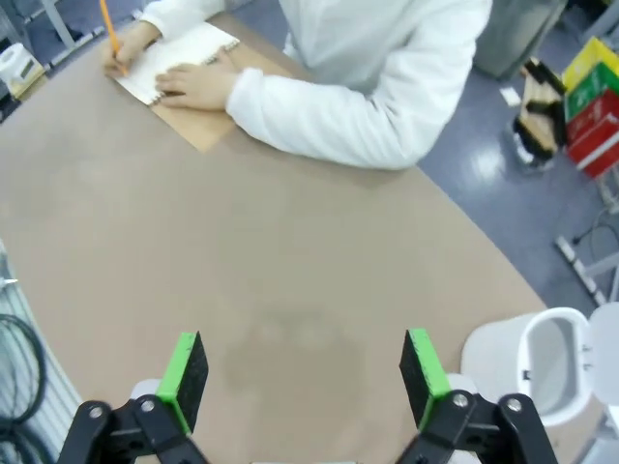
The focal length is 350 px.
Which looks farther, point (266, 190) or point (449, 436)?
point (266, 190)

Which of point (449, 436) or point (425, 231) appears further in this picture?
point (425, 231)

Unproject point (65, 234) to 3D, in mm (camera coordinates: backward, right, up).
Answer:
(-442, -372, 8)

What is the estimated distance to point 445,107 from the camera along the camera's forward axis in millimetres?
431

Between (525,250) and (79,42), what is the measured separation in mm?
2801

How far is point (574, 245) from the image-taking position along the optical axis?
4.921 ft

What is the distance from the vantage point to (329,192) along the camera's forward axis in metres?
0.491

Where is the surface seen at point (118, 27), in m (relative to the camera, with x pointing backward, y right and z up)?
(-1.681, -1.205, 1.328)

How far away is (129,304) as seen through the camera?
0.423 metres

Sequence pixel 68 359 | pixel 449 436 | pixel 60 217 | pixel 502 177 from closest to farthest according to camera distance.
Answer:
pixel 449 436 < pixel 68 359 < pixel 60 217 < pixel 502 177

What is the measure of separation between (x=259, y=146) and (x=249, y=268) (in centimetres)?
18.3

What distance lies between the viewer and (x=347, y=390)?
1.352 ft

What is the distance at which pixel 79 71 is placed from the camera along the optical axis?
0.538 m

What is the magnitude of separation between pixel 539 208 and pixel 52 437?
2057mm

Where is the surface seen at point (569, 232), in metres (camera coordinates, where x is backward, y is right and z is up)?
(-1.520, 1.375, 0.038)

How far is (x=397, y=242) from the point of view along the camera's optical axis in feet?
1.565

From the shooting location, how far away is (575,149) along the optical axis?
5.209 ft

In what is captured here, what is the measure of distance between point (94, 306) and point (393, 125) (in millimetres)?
475

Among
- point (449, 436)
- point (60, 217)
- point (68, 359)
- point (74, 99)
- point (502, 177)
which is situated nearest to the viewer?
point (449, 436)

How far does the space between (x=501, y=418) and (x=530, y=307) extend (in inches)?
18.97

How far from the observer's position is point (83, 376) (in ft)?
1.261

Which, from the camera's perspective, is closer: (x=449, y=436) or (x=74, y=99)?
(x=449, y=436)

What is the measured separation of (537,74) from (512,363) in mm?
2320
